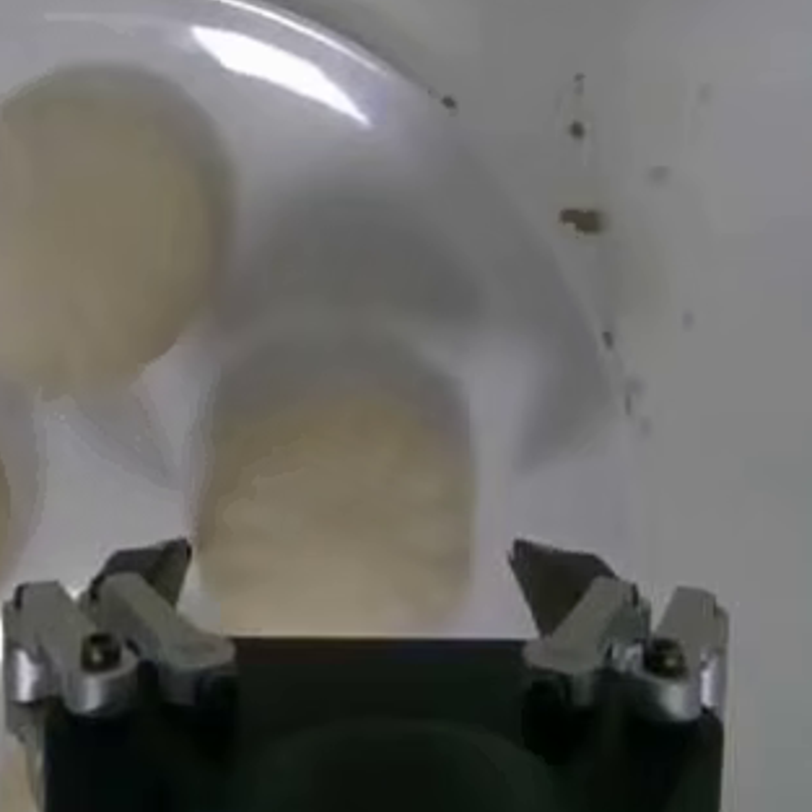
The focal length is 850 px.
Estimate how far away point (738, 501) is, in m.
0.274
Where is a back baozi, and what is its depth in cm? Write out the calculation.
Position in the image: (338, 486)
Opposite edges: (198, 513), (470, 513)
Size in pixels = 470 - 198 = 272 px
True size ≈ 7.9 cm
Depth = focal length · true size / size in pixels = 850 · 7.9 / 272 = 24.7 cm
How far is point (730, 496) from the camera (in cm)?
27.4
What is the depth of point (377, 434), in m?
0.244
